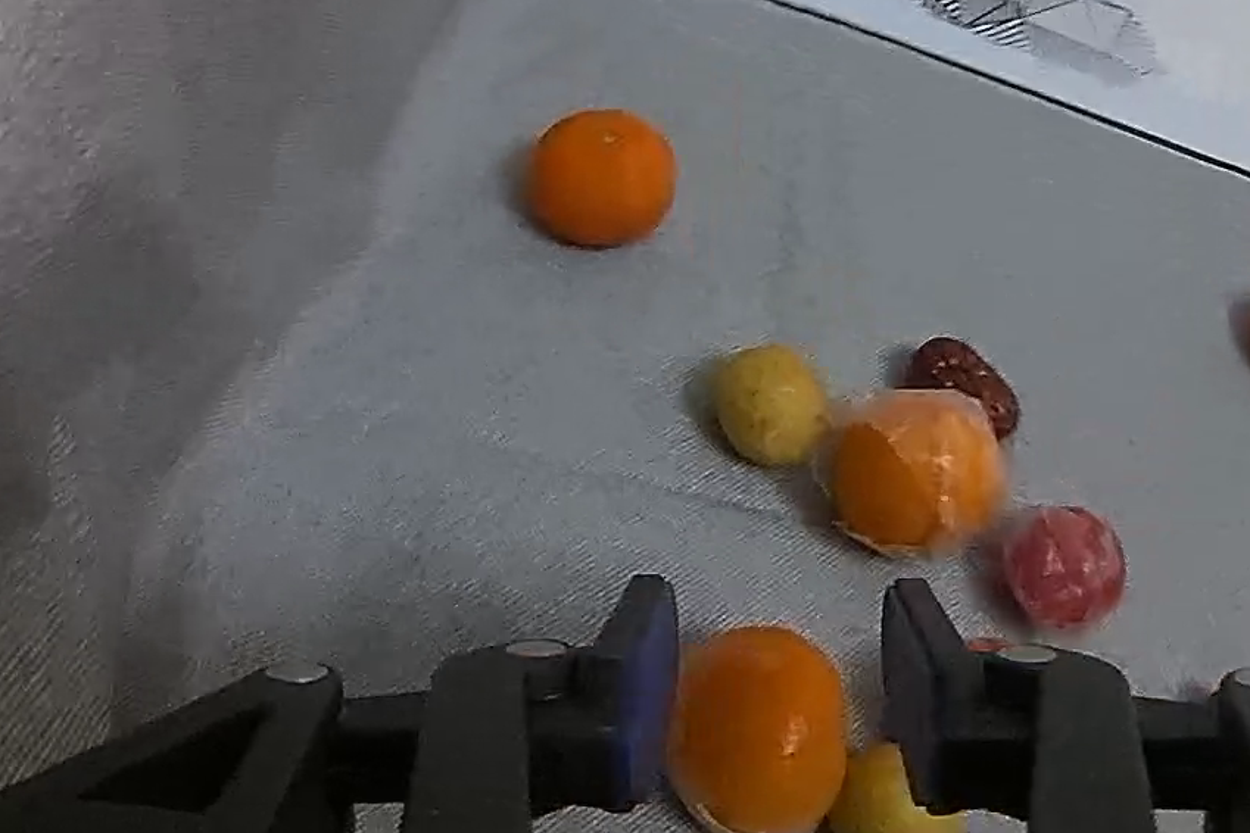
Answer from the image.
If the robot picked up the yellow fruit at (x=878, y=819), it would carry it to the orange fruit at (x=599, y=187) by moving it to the left in the frame.
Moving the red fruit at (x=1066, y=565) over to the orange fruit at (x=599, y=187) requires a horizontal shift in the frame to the left.
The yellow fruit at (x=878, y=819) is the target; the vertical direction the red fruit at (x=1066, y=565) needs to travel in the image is down.
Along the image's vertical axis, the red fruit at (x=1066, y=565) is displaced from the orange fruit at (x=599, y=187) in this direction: down.
